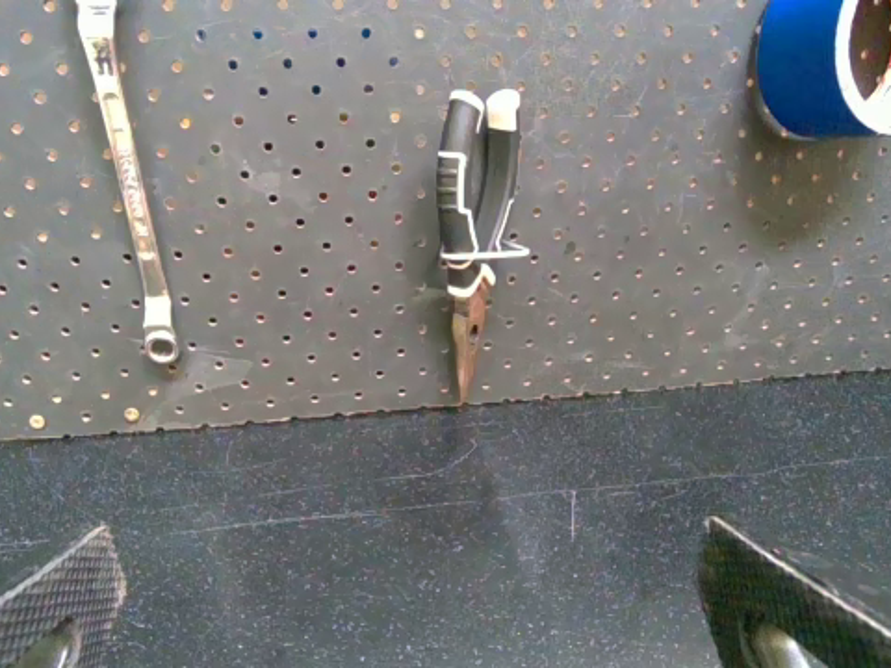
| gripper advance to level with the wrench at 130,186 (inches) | 8.4 |
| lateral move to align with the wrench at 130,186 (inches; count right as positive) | -5.6 |
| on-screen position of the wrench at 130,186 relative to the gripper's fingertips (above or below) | above |
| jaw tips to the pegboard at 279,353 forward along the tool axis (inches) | 9.0 |
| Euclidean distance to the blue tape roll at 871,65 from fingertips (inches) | 15.4 |
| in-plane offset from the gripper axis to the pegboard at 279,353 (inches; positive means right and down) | [-3.2, 3.5] |
